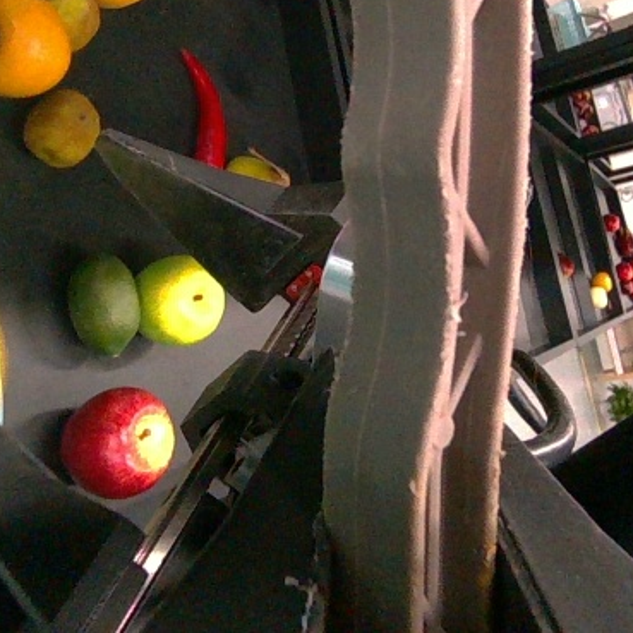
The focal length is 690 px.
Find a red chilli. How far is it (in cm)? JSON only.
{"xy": [208, 110], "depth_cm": 74.9}
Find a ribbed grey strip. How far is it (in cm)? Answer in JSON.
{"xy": [414, 241], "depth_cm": 6.4}
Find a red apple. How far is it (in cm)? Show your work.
Pixel: (120, 440)
Endpoints: (67, 470), (170, 419)
Size in the image = √((170 − 67)² + (470 − 419)²) = 115 px
Real size ≈ 8.0 cm
Depth = focal length × real size ÷ size in the image = 690 × 8.0 ÷ 115 = 48.0 cm
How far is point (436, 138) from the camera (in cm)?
6.3
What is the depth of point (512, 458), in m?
0.074
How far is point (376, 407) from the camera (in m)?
0.063
